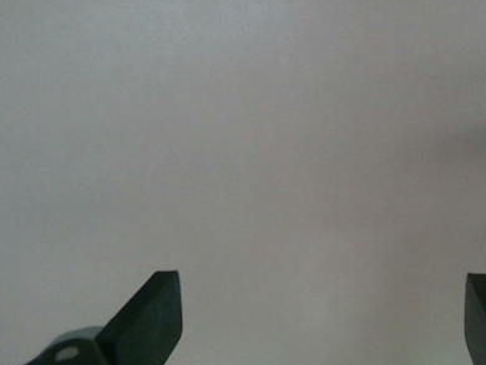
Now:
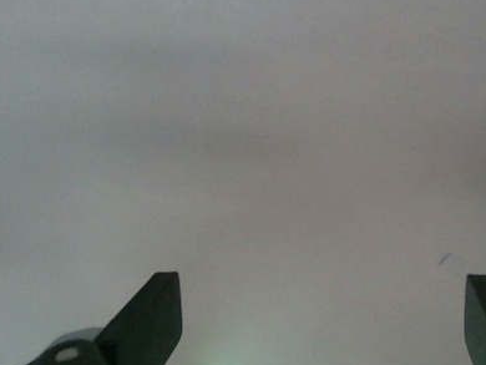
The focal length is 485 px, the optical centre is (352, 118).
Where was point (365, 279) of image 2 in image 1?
out of view
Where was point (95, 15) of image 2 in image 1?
[298, 86]
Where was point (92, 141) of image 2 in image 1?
[306, 194]
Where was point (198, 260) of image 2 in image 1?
[414, 273]
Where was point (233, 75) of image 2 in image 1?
[426, 109]
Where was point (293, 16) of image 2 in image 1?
[470, 52]
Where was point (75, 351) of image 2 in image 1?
on the gripper
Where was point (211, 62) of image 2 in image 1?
[405, 103]
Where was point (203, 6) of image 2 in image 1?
[393, 59]
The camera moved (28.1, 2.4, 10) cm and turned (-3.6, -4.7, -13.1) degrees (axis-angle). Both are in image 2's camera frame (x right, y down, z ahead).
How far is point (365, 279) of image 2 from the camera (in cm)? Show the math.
Same point in image 1: out of view, so can't triangulate
Estimated depth ≈ 55.3 cm
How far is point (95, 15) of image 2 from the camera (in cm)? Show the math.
Same point in image 1: (298, 86)
Lens distortion: small
Corrected for the turn = (298, 86) rotated by (3.6, 4.7, 13.1) degrees = (350, 49)
Parallax in x = 350 - 95 = 255 px
Pixels from centre = 350 - 352 = -2 px
Depth = (focal length · move right - pixels from centre · move ahead) / parallax = (485 · 28.1 - (-2) · 10) / 255 = (13628.5 - (-20)) / 255 = 13648.5 / 255 = 53.5 cm
